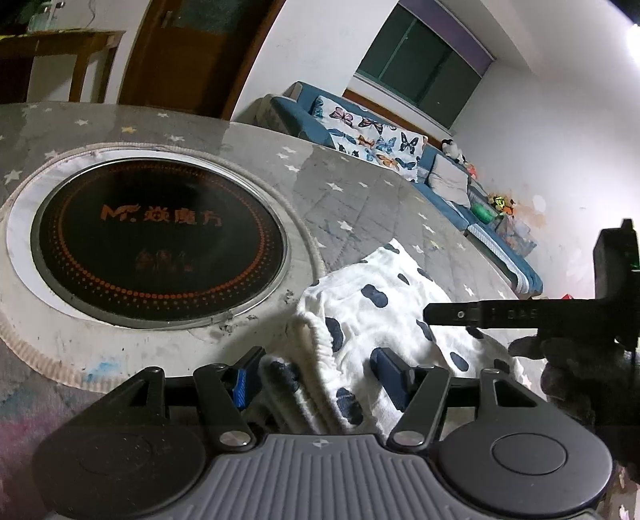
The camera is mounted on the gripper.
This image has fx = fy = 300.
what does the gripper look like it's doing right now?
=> It looks to be handling or folding a white cloth with dark spots on the table.
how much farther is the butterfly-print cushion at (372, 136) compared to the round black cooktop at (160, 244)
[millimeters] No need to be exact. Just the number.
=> 1947
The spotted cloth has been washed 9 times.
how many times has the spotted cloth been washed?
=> The spotted cloth has been washed 9 times.
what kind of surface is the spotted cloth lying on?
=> It's on a grey tabletop cover printed with small white stars.
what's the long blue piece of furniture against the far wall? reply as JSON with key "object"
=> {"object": "sofa"}
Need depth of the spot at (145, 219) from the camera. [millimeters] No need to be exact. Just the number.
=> 212
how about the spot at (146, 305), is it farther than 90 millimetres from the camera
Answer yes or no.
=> yes
